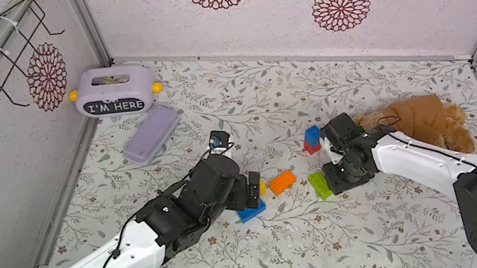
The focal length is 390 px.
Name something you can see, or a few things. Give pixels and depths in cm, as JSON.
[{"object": "purple pencil case", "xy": [146, 141], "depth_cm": 101.1}, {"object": "brown plush teddy bear", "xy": [446, 125], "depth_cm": 97.8}, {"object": "purple toy radio clock", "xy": [121, 90], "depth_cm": 104.0}]
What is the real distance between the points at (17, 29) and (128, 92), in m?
0.304
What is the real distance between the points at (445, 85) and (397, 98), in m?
0.164
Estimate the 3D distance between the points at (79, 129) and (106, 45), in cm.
27.8
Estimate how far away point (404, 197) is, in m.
0.948
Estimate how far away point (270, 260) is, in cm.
84.9
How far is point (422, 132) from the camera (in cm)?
95.3
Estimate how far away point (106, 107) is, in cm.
105.5
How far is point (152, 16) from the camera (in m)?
1.147
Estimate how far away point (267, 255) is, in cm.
86.0
